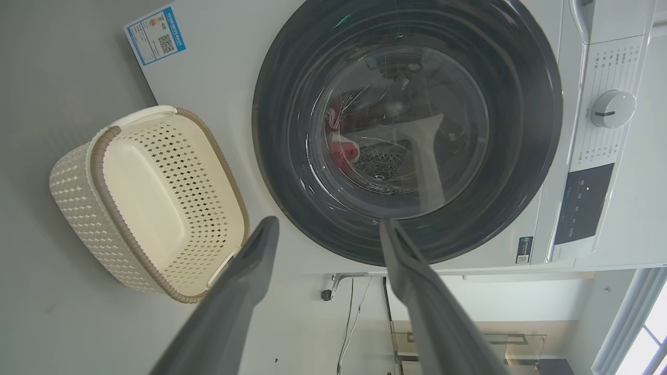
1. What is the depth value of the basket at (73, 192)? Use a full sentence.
The basket at (73, 192) lies at roughly 0.244m from the camera.
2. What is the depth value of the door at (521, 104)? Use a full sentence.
The door at (521, 104) lies at roughly 0.335m from the camera.
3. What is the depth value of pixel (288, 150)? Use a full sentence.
Pixel (288, 150) lies at roughly 0.414m from the camera.
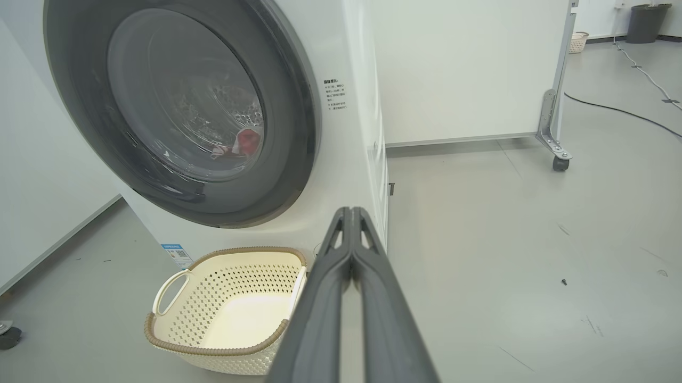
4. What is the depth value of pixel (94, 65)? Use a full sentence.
Pixel (94, 65) lies at roughly 0.403m from the camera.
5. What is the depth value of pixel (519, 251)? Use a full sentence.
Pixel (519, 251) lies at roughly 0.603m from the camera.
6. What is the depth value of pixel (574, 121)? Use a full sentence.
Pixel (574, 121) lies at roughly 1.052m from the camera.
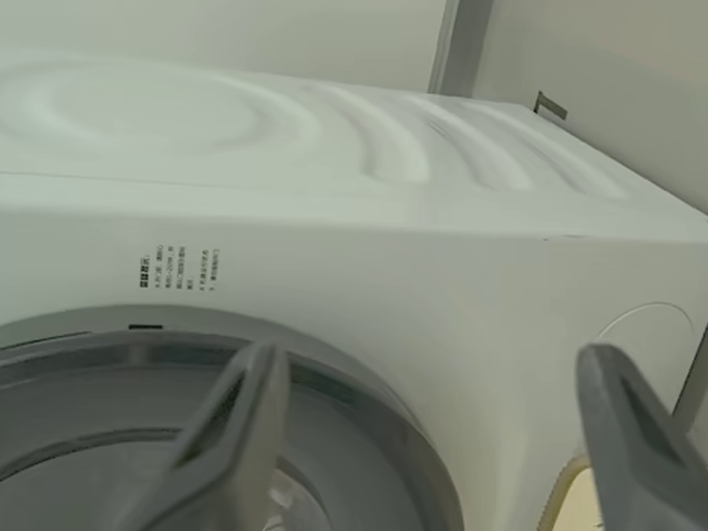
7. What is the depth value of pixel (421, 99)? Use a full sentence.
Pixel (421, 99) lies at roughly 0.711m from the camera.
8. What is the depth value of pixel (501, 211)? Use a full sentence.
Pixel (501, 211) lies at roughly 0.490m from the camera.
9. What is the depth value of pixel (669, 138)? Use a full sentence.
Pixel (669, 138) lies at roughly 0.673m from the camera.
